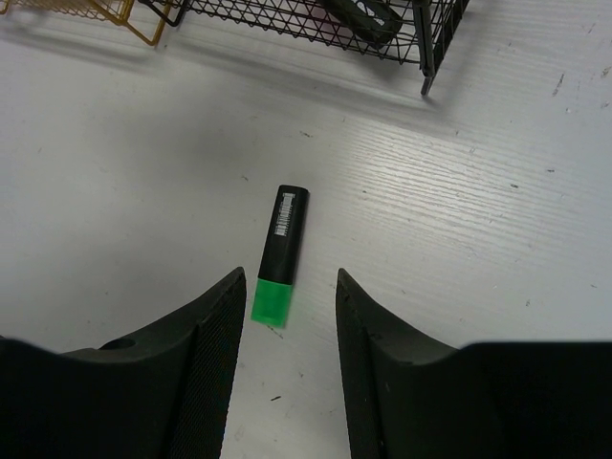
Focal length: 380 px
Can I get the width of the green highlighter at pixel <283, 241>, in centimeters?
2.6cm

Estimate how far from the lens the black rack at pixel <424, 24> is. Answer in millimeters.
176mm

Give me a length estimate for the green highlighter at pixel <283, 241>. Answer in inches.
4.1in

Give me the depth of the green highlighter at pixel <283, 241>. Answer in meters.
0.277m

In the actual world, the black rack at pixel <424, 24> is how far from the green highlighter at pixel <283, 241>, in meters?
0.163m

